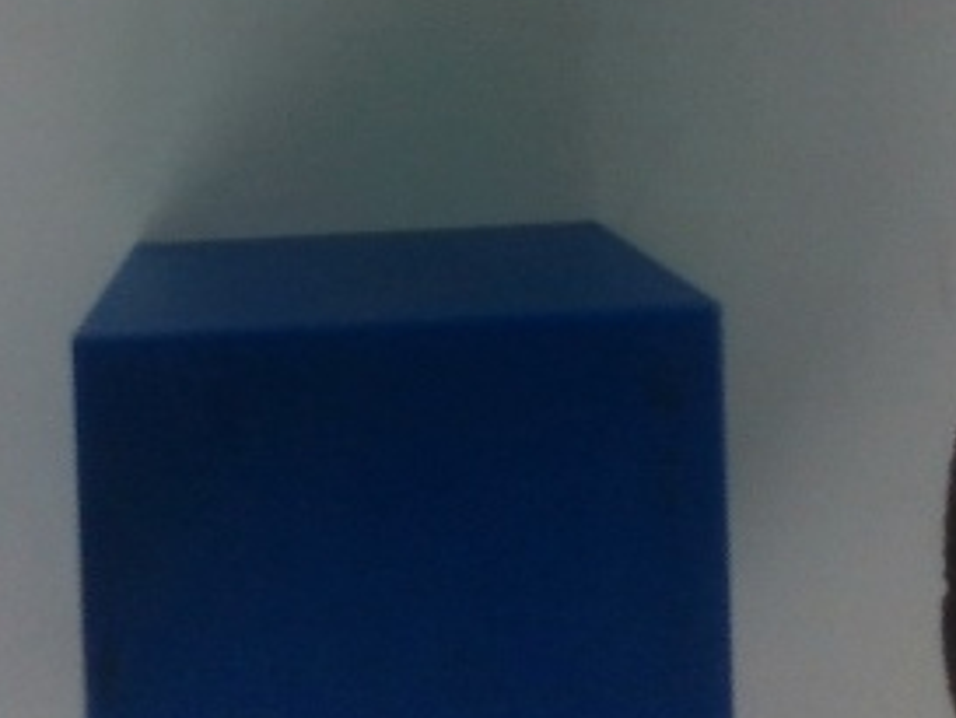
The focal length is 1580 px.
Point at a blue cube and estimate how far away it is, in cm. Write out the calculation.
Pixel: (400, 411)
Edges: (82, 506), (722, 487)
Size in the image = sqrt((722 - 82)^2 + (506 - 487)^2) = 640 px
Real size: about 5.1 cm
Distance from the camera = focal length * real size / size in the image = 1580 * 5.1 / 640 = 12.6 cm
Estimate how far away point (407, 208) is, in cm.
17.0
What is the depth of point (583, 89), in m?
0.169
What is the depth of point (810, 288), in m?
0.173
